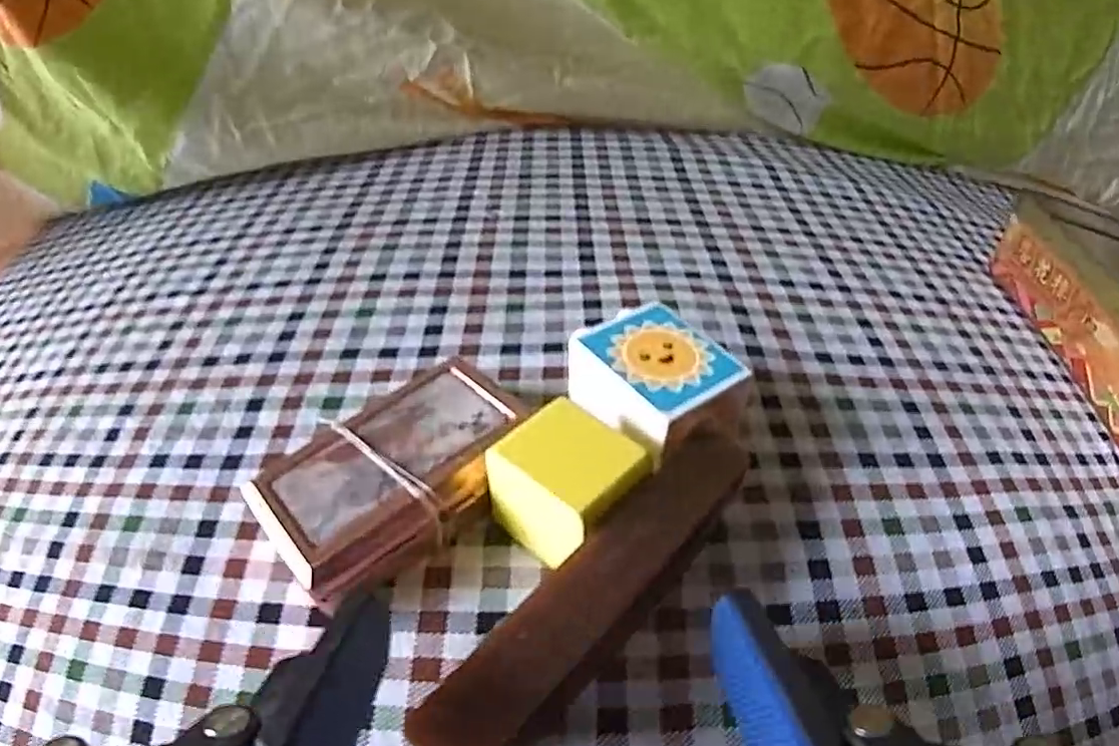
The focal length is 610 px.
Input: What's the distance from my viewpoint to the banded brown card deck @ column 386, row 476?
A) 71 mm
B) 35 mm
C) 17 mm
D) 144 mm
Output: D)
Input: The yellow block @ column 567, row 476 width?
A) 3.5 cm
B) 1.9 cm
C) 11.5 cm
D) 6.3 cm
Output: A)
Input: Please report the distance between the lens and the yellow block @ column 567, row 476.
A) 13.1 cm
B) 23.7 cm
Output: A)
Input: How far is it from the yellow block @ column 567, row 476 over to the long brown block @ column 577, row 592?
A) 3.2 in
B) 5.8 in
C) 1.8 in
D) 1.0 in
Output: D)
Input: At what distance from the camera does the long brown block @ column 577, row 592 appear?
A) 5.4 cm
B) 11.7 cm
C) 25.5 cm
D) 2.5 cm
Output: B)
